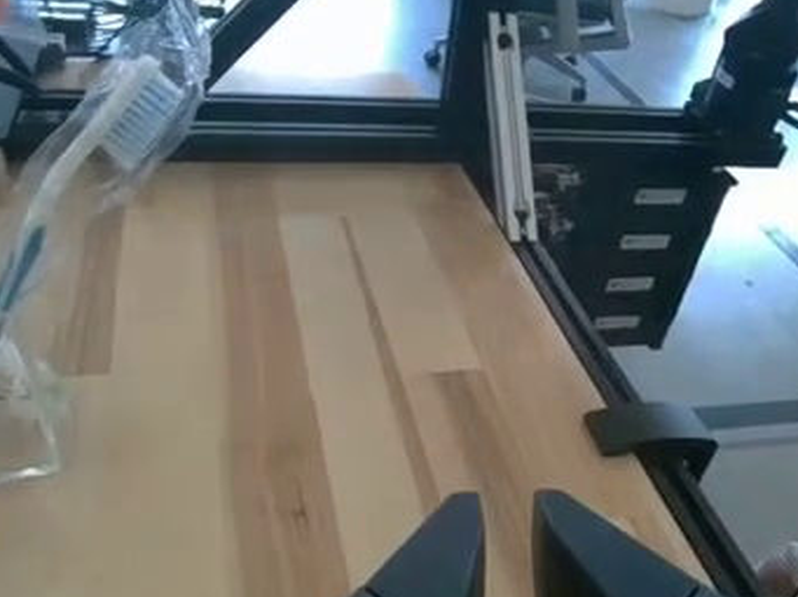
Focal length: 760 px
Q1. Does the toothbrush at (136, 113) lie left or right of the jaws?
A1. Left, I think.

Q2. Along the approach vector, what's the offset from the TCP to the toothbrush at (136, 113)?
A2. Something like 13.3 cm.

Q3. In the wrist cam, what up/down offset separates the end effector's pointing axis from the toothbrush at (136, 113)?
A3. You need 5.3 cm up.

